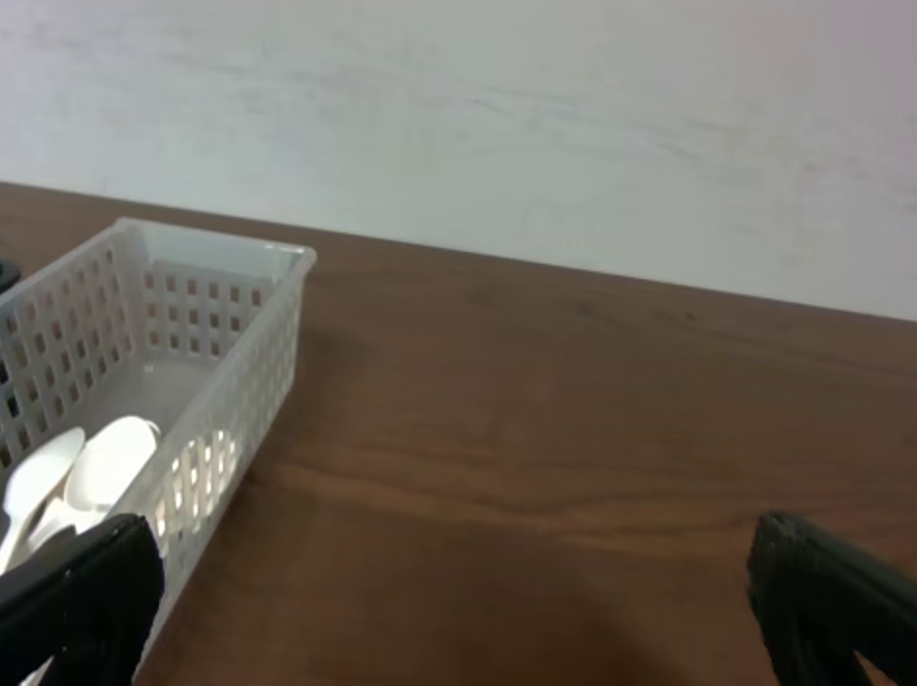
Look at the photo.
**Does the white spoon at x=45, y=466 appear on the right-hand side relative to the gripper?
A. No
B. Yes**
A

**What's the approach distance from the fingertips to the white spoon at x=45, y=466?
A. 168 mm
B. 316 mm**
A

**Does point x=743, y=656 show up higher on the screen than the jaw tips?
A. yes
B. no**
B

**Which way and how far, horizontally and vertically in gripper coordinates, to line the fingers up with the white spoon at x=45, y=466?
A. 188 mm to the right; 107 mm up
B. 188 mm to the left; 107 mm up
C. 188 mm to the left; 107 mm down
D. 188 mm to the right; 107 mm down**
C

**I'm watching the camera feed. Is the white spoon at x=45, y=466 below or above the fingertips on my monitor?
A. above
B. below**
A

